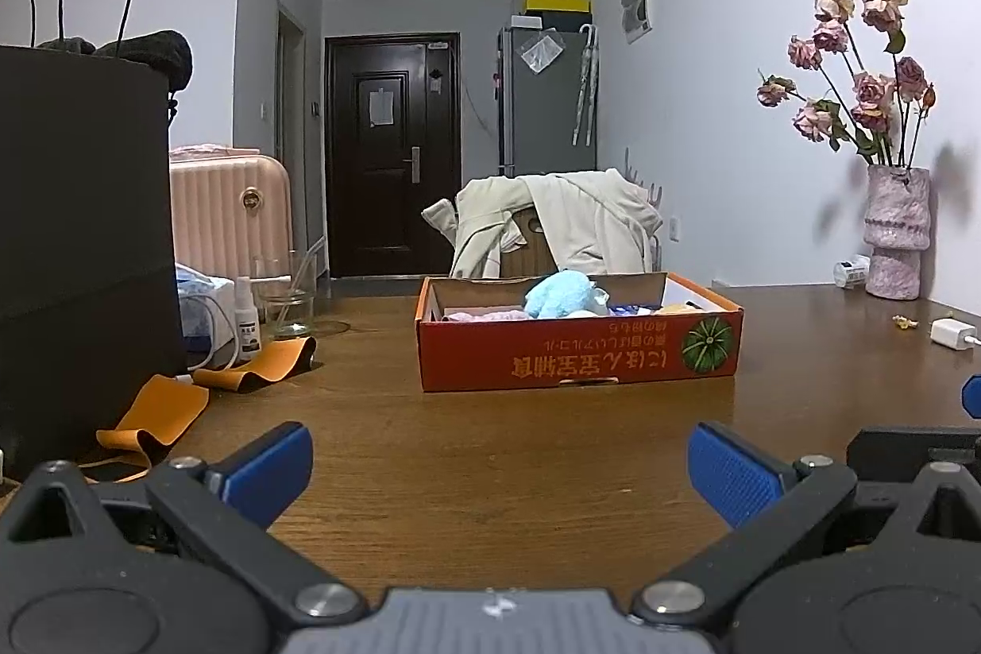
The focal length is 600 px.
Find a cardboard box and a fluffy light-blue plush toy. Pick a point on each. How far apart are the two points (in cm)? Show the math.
Cardboard box: at (661, 347), depth ≈ 57.2 cm
Fluffy light-blue plush toy: at (564, 293), depth ≈ 69.2 cm
Difference across the image ≈ 9.9 cm
Depth difference = 69.2 - 57.2 = 12.0 cm
Distance = √(difference across the image² + depth difference²) = √(9.9² + 12.0²) = 15.6 cm
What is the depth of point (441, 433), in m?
0.473
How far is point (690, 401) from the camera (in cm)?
52.7
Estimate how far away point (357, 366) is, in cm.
63.4
